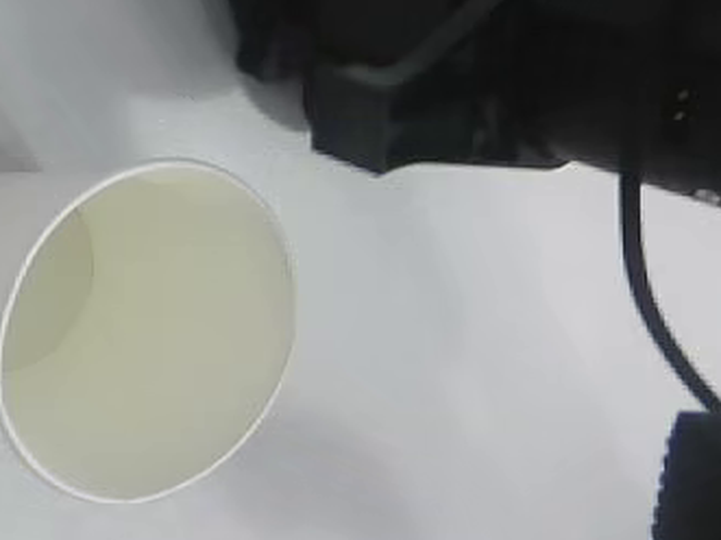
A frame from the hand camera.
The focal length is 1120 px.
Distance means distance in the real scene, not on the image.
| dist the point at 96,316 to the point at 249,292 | 60 mm |
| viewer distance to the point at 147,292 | 273 mm |
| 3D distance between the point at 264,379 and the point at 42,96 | 95 mm |
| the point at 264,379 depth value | 237 mm |
